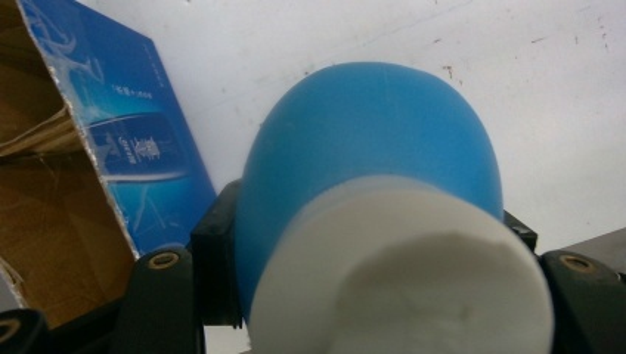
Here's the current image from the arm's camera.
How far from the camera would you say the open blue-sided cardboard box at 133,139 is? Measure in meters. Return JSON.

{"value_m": 0.252}

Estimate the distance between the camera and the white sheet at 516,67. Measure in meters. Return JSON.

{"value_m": 0.345}

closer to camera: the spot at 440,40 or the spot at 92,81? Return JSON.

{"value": "spot at 92,81"}

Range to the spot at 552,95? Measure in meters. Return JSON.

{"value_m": 0.348}

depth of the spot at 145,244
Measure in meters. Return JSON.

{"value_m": 0.224}

